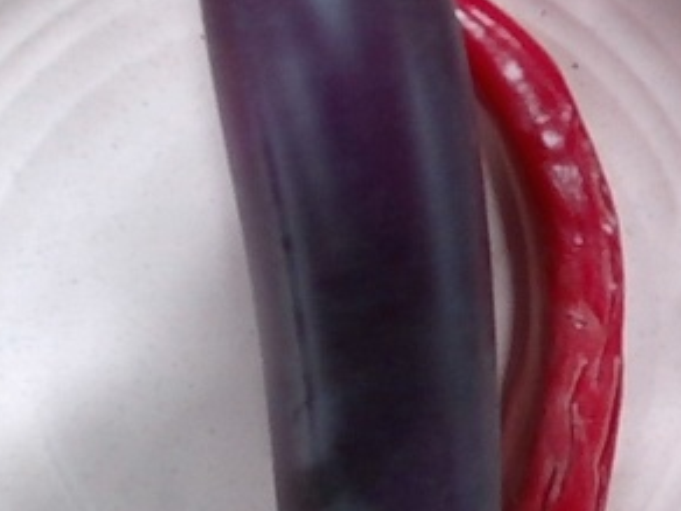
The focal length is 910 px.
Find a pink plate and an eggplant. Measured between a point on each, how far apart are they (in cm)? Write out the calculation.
Pink plate: pixel (3, 362), depth ≈ 17.1 cm
Eggplant: pixel (330, 17), depth ≈ 11.8 cm
Difference across the image ≈ 8.4 cm
Depth difference = 17.1 - 11.8 = 5.3 cm
Total distance = sqrt(difference across the image^2 + depth difference^2) = sqrt(8.4^2 + 5.3^2) = 9.9 cm
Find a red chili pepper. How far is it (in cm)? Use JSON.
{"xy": [563, 381], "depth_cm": 17.5}
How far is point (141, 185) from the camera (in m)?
0.17
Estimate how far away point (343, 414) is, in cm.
13.2
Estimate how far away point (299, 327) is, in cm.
13.1
